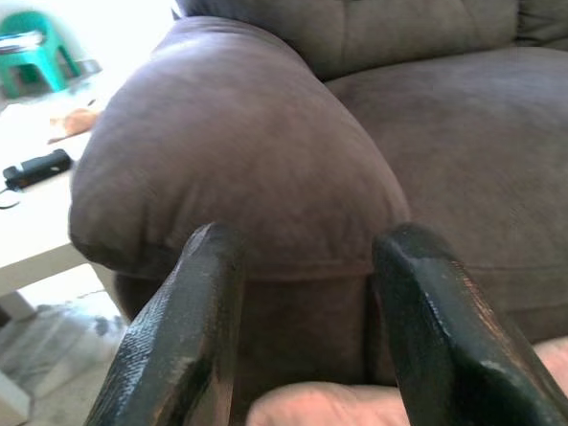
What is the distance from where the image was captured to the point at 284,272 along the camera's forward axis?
10.72 inches

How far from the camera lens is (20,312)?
35.53 inches

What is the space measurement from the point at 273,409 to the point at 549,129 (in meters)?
0.42

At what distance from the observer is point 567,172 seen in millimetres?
392

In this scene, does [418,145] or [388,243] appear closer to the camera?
[388,243]

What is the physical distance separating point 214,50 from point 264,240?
25.0 cm

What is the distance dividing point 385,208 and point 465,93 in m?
0.34

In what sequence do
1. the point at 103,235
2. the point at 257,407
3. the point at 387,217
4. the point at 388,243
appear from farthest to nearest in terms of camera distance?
the point at 257,407, the point at 387,217, the point at 103,235, the point at 388,243

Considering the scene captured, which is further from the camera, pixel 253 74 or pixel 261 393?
pixel 261 393

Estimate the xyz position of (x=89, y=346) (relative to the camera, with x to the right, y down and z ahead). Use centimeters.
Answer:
(-42.3, 28.9, 83.0)

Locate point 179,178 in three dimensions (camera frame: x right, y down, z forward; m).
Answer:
(-0.065, -0.022, 0.240)

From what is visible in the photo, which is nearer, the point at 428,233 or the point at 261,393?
the point at 428,233

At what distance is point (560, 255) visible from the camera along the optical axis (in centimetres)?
36.2

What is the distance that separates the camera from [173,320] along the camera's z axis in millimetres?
60

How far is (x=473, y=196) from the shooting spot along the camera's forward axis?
0.38m

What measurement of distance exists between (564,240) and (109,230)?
1.298 feet

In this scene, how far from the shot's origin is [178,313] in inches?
2.40

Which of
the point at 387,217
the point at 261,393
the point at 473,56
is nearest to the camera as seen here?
the point at 387,217

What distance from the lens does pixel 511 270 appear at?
1.174 feet

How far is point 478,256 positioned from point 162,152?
0.958ft

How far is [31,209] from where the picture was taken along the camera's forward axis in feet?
2.07

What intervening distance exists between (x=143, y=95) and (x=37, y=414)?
0.74 m

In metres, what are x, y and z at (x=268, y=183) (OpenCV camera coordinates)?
(-0.010, -0.019, 0.251)
